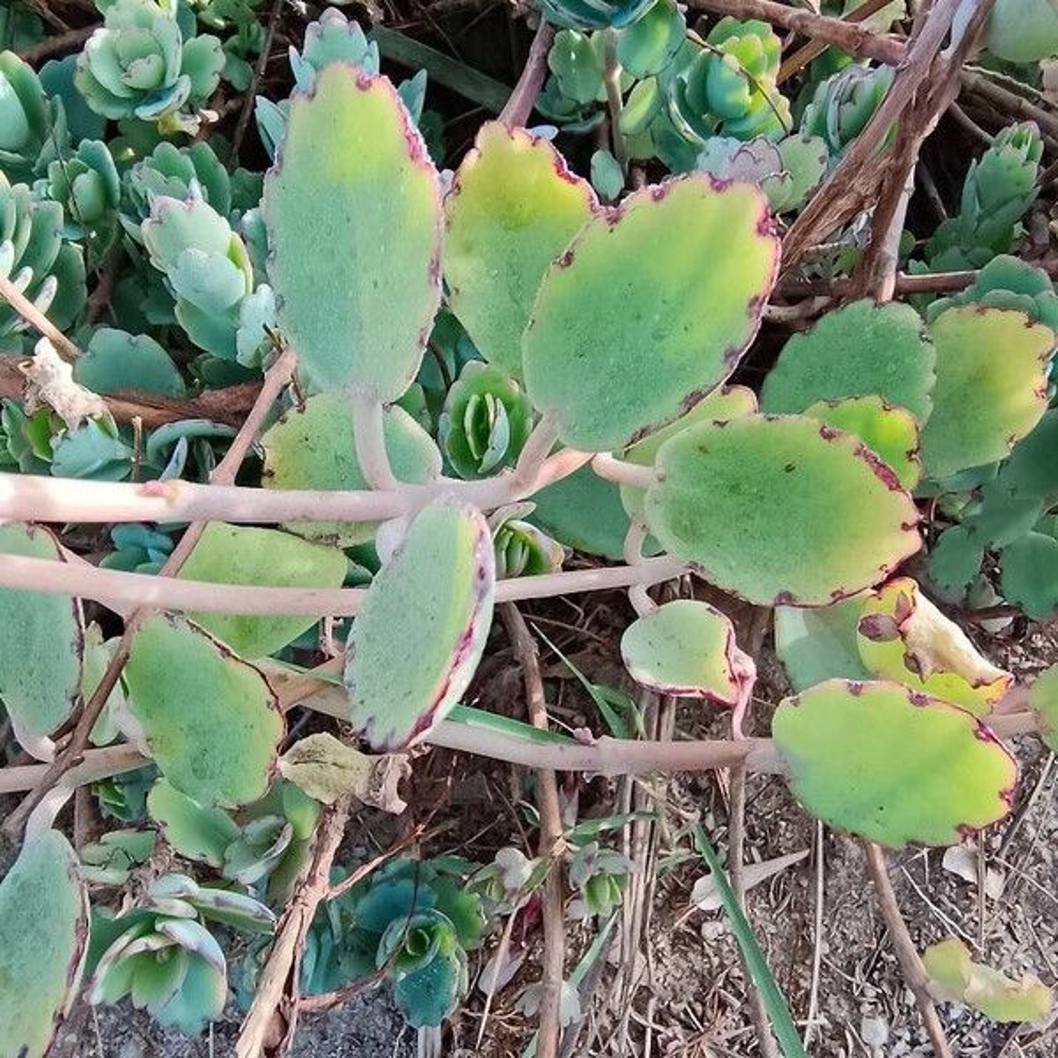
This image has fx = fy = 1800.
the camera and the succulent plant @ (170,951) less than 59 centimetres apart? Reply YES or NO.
YES
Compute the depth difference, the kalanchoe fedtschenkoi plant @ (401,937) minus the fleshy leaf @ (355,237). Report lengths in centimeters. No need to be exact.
roughly 13 centimetres
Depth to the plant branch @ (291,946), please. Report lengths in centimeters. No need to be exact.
roughly 40 centimetres
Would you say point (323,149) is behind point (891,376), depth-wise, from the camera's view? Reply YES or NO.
NO
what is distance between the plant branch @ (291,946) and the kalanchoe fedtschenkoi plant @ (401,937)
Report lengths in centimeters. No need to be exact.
roughly 6 centimetres
